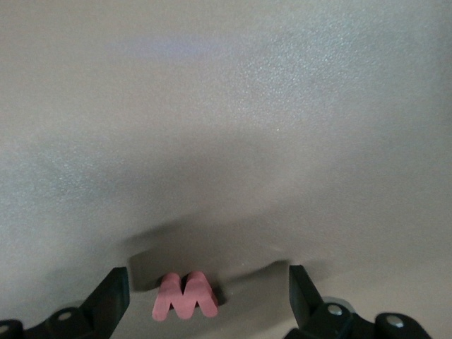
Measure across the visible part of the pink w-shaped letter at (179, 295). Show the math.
Physical size ≈ 3.0 cm
Edges: (157, 297), (213, 293)
Apparent size = √((213 - 157)² + (297 - 293)²) = 56 px
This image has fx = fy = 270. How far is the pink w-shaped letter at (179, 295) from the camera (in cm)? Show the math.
Depth = focal length × physical size / apparent size = 270 × 3.0 / 56 = 14.5 cm
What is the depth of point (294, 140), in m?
0.142
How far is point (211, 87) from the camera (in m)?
0.137
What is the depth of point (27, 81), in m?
0.134
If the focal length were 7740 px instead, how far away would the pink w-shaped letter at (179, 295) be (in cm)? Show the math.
Depth = focal length × physical size / apparent size = 7740 × 3.0 / 56 = 414.6 cm
